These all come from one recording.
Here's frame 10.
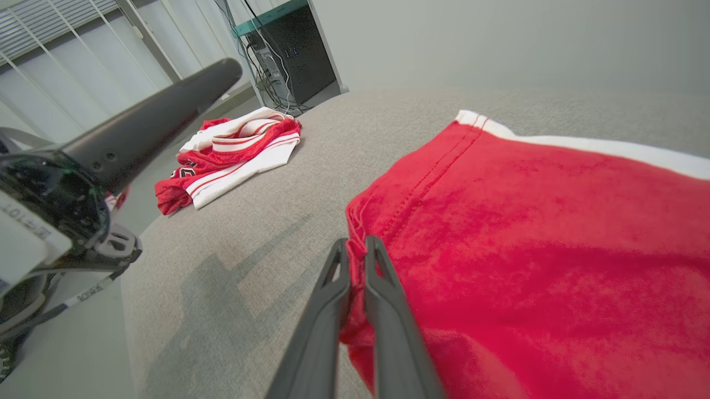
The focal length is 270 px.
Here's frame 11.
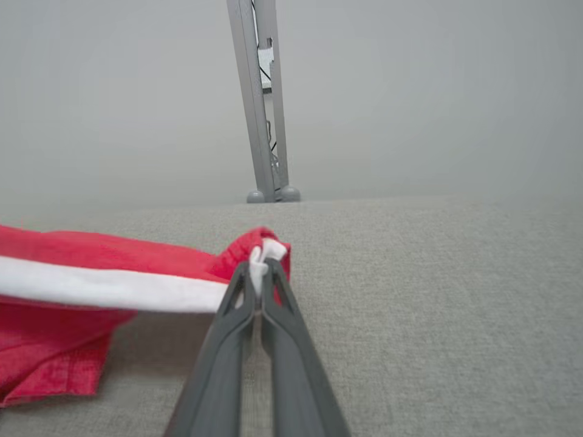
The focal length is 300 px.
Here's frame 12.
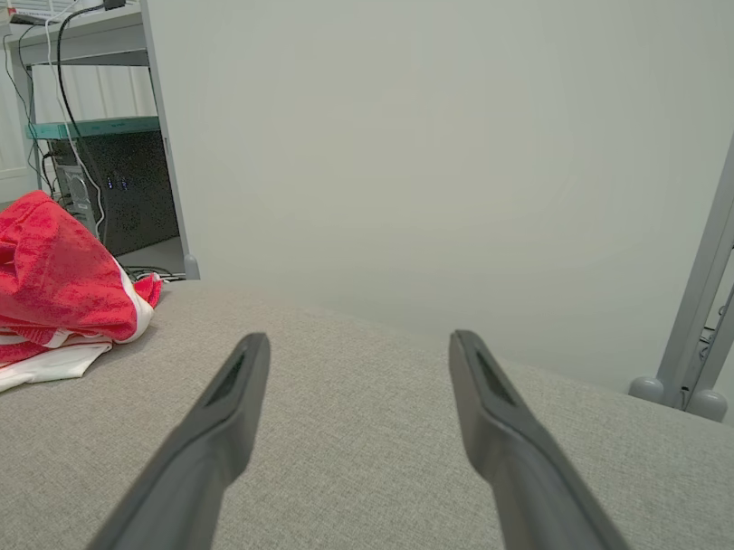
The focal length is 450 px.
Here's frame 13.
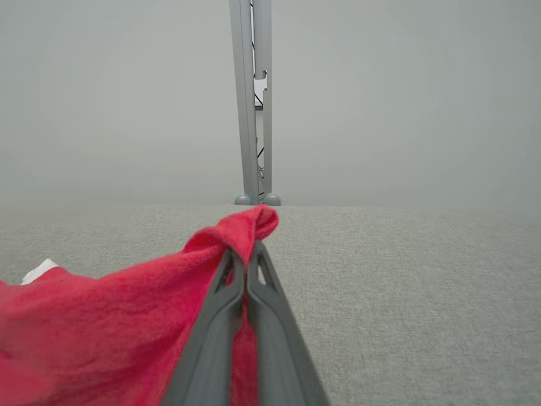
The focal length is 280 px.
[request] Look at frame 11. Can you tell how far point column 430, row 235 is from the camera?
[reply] Close to 25.9 centimeters.
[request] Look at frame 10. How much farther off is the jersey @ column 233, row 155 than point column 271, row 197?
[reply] The jersey @ column 233, row 155 is farther by 6.1 centimeters.
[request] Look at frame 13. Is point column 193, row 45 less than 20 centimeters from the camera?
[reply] No.
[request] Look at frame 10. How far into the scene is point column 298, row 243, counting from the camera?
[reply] Somewhere near 22.1 centimeters.
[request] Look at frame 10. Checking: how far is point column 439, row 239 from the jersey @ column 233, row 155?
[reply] It's about 32.2 centimeters.
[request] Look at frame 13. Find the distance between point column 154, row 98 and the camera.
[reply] Maybe 57.6 centimeters.
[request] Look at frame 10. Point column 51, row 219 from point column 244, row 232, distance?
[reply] roughly 17.0 centimeters
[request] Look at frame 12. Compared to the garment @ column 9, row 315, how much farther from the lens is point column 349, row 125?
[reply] Estimated 40.0 centimeters.
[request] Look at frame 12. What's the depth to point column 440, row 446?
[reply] 28.5 centimeters from the camera.
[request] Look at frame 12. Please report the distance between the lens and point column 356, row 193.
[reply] The camera is 76.5 centimeters from point column 356, row 193.
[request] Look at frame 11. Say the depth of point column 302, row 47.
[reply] It's about 49.8 centimeters away.
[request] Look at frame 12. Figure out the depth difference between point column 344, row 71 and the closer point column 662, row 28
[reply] Point column 344, row 71 is farther by 21.6 centimeters.
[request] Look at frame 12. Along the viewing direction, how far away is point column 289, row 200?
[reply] The depth is 85.0 centimeters.
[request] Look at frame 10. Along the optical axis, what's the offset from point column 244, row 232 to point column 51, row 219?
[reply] Approximately -16.9 centimeters.
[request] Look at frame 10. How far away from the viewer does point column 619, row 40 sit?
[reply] Somewhere near 40.3 centimeters.
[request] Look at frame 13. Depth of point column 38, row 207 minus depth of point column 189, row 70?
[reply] -17.2 centimeters, approximately.
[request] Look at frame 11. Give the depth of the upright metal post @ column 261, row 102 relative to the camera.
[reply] The depth is 54.5 centimeters.
